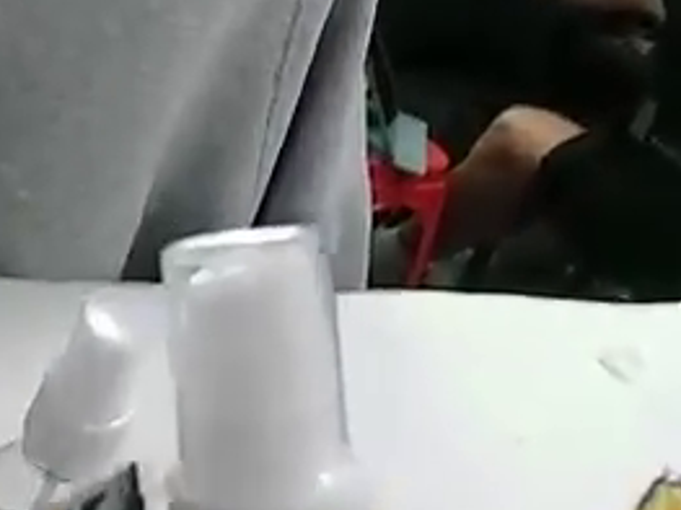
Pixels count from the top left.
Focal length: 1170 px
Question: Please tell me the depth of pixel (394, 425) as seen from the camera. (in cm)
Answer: 51 cm

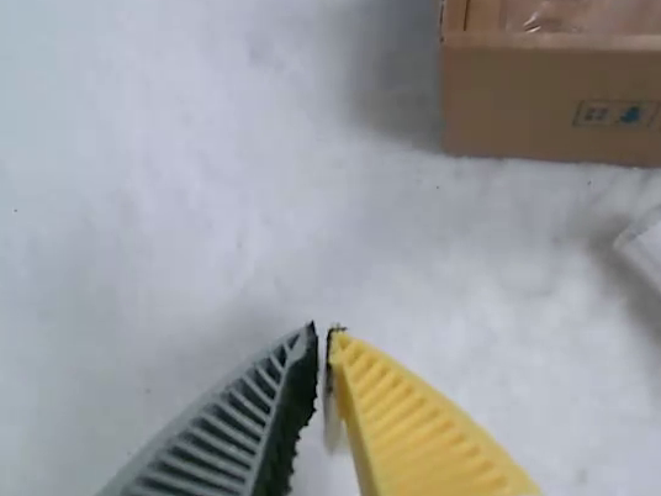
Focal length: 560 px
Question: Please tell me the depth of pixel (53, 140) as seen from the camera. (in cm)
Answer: 22 cm

